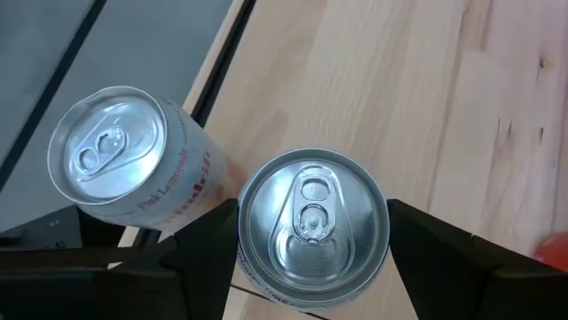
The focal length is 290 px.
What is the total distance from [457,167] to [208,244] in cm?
26.0

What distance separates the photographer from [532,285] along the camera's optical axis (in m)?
0.050

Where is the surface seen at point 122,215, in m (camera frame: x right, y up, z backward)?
(-0.072, -0.023, -0.126)

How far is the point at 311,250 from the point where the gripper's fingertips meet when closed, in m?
0.014

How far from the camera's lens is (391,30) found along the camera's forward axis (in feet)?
0.863

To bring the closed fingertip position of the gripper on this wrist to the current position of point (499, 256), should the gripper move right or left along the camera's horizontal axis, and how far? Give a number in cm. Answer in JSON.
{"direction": "right", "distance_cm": 3.7}

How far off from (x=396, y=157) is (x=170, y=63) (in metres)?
1.361

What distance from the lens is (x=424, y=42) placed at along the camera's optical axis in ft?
0.839

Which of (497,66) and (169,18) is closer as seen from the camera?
(497,66)

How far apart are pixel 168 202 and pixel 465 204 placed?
0.801 ft

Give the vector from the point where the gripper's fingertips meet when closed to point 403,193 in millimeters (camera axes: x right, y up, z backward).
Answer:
(79, -4, -109)

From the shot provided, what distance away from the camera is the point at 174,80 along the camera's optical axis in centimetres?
131.1

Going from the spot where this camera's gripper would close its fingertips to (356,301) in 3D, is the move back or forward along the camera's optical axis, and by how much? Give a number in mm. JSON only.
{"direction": "forward", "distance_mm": 89}

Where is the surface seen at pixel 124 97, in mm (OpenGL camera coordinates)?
(-71, 29, -125)

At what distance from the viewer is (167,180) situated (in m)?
0.128

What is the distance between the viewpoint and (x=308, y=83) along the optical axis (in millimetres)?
257

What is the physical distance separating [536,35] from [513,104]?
3.35 inches

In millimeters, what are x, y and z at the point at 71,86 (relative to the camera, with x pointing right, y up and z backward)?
(-1046, 373, -1381)

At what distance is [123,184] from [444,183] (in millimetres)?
253

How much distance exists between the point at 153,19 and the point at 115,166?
5.311 ft

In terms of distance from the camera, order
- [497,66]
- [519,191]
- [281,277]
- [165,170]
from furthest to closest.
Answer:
1. [497,66]
2. [519,191]
3. [165,170]
4. [281,277]

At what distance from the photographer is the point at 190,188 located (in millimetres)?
145

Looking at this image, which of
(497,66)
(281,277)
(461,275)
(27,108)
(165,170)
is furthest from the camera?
(27,108)

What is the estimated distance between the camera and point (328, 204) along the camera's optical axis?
0.103 meters

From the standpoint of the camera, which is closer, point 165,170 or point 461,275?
point 461,275

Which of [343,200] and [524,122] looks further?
[524,122]

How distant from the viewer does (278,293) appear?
0.098 meters
